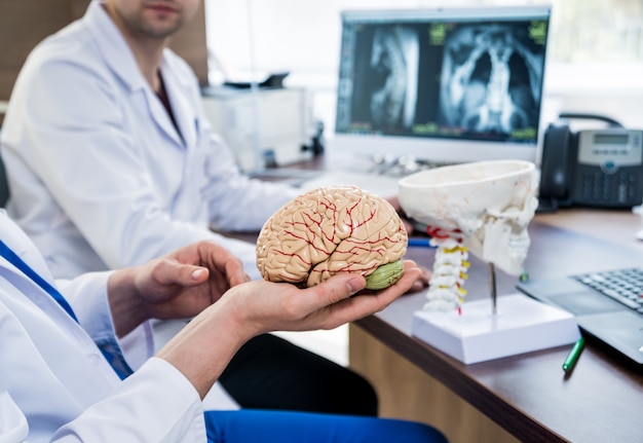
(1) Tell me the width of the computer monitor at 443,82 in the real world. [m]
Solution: 0.45m
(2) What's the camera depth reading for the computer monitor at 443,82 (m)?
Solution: 2.27m
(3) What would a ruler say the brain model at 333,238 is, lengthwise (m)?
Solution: 0.18m
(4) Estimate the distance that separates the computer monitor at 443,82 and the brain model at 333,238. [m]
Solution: 1.08m
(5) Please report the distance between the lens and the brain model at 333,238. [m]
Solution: 1.27m
